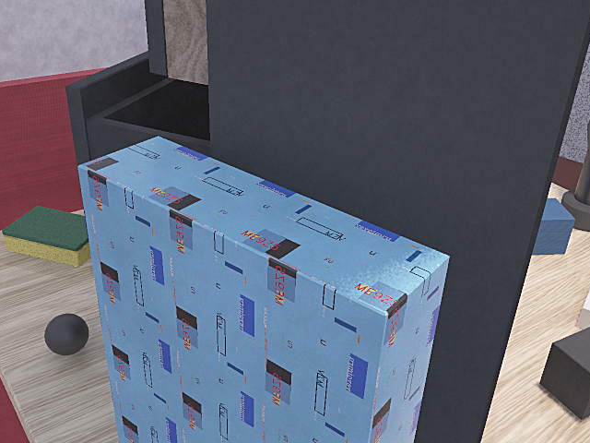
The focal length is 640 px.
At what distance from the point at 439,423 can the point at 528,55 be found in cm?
25.3

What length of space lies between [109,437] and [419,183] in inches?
14.21

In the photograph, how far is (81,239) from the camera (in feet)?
2.478

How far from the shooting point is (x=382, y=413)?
0.286m

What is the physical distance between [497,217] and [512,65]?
8.3cm

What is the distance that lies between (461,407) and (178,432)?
0.598 feet

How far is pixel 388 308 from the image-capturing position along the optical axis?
0.820 ft

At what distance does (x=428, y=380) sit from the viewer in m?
0.416

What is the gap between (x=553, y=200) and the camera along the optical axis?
32.60 inches

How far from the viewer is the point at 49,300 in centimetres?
70.3

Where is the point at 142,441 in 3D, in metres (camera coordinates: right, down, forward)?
(-0.101, 0.147, 0.432)

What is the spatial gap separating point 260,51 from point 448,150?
0.116 meters

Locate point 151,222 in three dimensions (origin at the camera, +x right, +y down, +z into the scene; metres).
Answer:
(-0.071, 0.001, 0.324)

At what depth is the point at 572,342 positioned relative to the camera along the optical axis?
587mm

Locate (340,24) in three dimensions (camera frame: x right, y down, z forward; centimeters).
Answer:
(2.4, -10.1, 32.8)

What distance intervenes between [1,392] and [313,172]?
884 mm

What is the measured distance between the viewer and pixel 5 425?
3.561ft

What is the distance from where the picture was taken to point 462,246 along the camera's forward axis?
36.1cm
